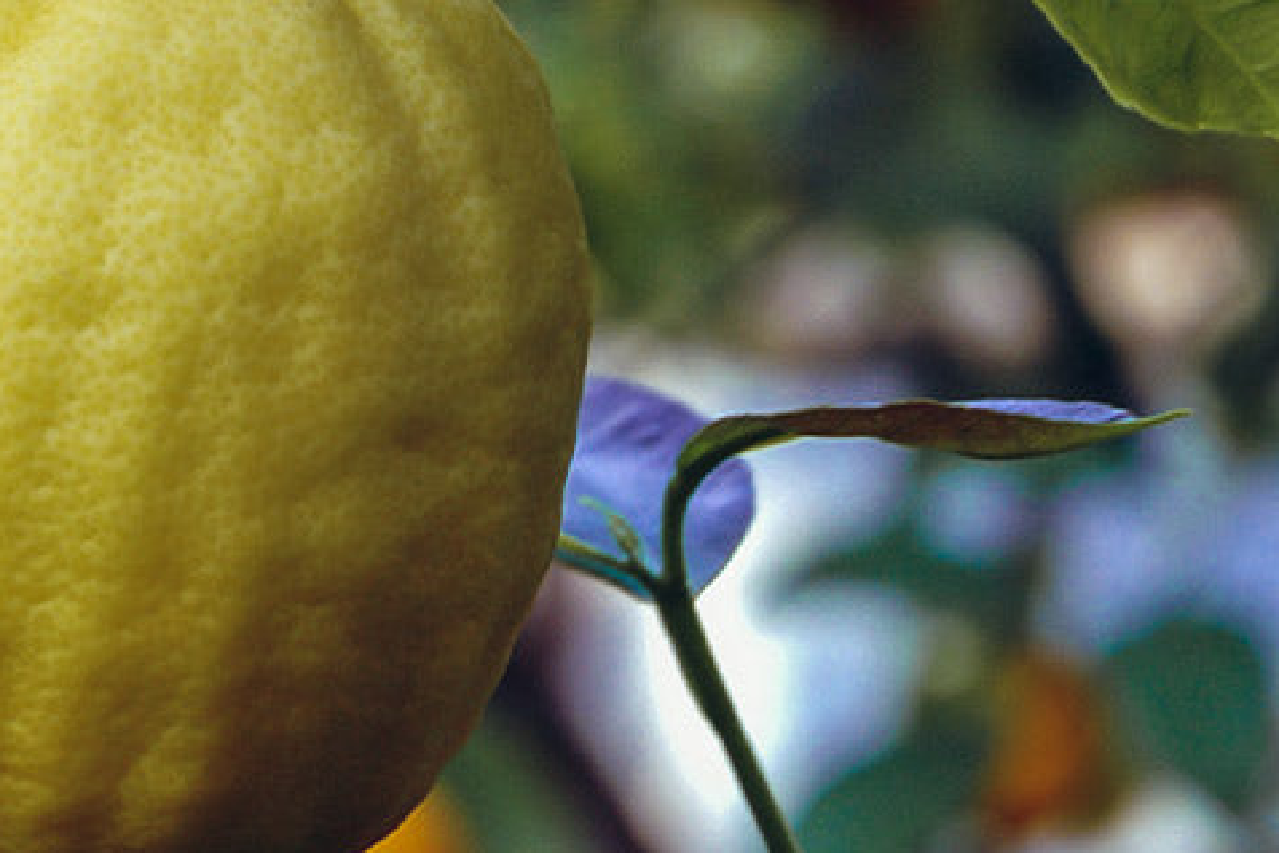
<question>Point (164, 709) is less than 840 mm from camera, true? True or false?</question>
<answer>true</answer>
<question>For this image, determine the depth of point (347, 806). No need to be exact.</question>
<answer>around 375 mm</answer>
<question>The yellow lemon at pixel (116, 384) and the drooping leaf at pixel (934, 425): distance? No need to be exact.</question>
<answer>around 71 mm</answer>
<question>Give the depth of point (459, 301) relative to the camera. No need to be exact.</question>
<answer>around 364 mm</answer>
